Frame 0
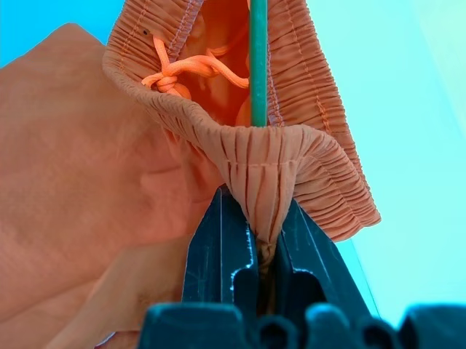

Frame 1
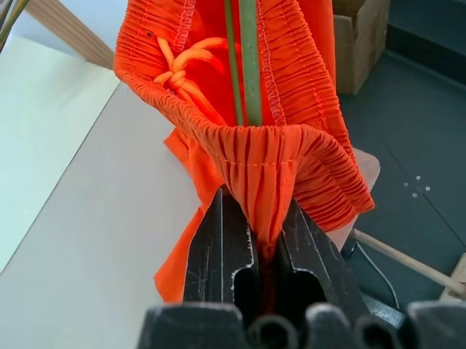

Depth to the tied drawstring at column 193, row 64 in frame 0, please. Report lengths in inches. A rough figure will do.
5 in
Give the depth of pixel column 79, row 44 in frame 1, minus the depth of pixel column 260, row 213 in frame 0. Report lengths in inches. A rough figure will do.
17 in
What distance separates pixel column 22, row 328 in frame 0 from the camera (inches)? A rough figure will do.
6 in
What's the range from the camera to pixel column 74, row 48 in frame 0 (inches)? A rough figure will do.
8 in
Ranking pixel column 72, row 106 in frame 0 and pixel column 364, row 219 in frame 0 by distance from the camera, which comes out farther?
pixel column 72, row 106 in frame 0
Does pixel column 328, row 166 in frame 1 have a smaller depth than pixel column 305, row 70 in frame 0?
yes
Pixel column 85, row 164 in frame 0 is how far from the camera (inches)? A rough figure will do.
7 in
